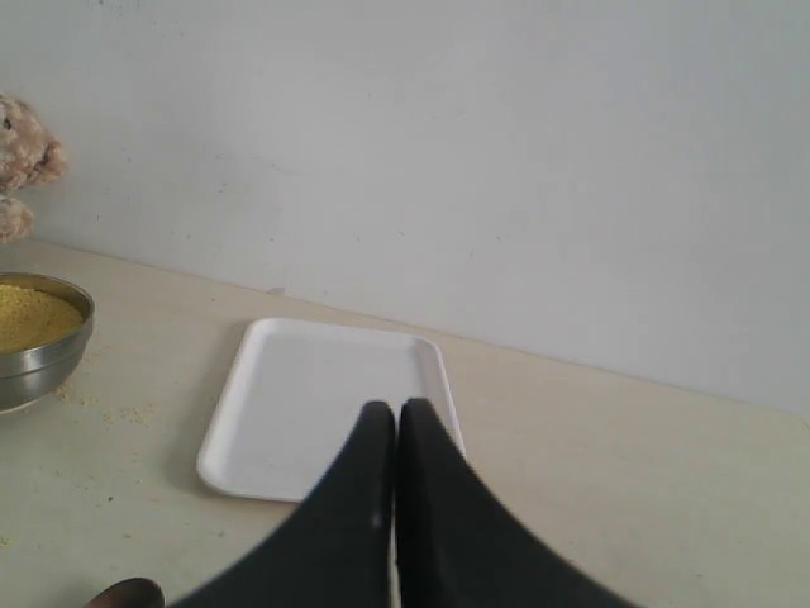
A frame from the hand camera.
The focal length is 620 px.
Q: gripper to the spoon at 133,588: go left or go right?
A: left
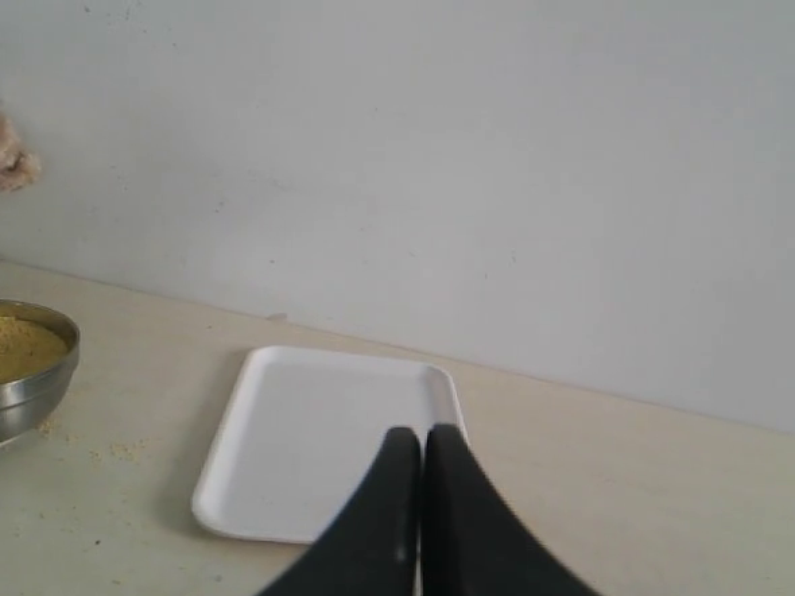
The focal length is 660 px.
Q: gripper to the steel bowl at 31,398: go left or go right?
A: left
